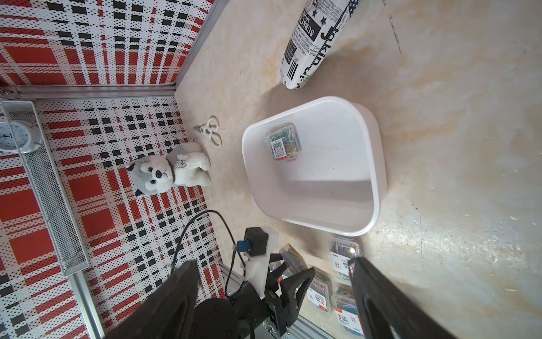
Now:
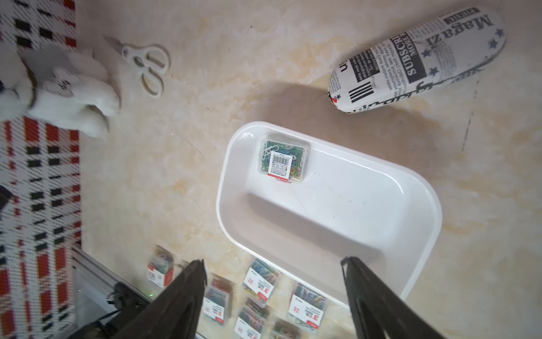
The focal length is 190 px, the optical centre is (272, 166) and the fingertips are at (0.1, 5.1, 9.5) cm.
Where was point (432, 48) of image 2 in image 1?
[316, 6]
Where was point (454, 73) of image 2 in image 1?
[341, 8]
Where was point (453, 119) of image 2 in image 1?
[378, 34]
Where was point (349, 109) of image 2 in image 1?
[294, 85]
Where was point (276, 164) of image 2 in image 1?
[276, 149]
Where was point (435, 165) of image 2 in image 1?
[386, 81]
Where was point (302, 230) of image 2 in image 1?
[319, 192]
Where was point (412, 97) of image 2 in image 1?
[336, 44]
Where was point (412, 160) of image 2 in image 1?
[366, 90]
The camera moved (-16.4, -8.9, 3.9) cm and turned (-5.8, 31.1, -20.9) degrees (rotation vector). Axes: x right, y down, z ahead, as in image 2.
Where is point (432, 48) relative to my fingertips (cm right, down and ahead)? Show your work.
Match in image 1: (316, 6)
Lens distortion: small
Corrected for the turn = (316, 6) rotated by (5.8, -31.1, 20.9) degrees = (273, -10)
Parallax in x = 273 − 432 = -159 px
Pixels from centre = 273 − 272 = 1 px
Depth = (focal length × move right − pixels from centre × move ahead) ÷ parallax = (190 × (-16.4) − 1 × 3.9) ÷ (-159) = (-3116 − 3.9) ÷ (-159) = -3119.9 ÷ (-159) = 19.6 cm
Right of the camera ≈ 16.5 cm
Down from the camera ≈ -11.4 cm
From the fingertips = (right, down, depth) − fingertips = (16.5, -11.4, 19.6) − (0.1, 5.1, 9.5) = (16.4, -16.5, 10.1) cm
Would the fingertips close on that exact spot? no
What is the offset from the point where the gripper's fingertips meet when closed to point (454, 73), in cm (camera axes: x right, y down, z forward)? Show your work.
Match in image 1: (341, 8)
Lens distortion: small
Corrected for the turn = (341, 8) rotated by (5.8, -31.1, 20.9) degrees = (291, 11)
Parallax in x = 291 − 454 = -163 px
Pixels from centre = 291 − 272 = 19 px
Depth = (focal length × move right − pixels from centre × move ahead) ÷ parallax = (190 × (-16.4) − 19 × 3.9) ÷ (-163) = (-3116 − 74.1) ÷ (-163) = -3190.1 ÷ (-163) = 19.6 cm
Right of the camera ≈ 18.8 cm
Down from the camera ≈ -9.0 cm
From the fingertips = (right, down, depth) − fingertips = (18.8, -9.0, 19.6) − (0.1, 5.1, 9.5) = (18.7, -14.1, 10.1) cm
Would the fingertips close on that exact spot? no
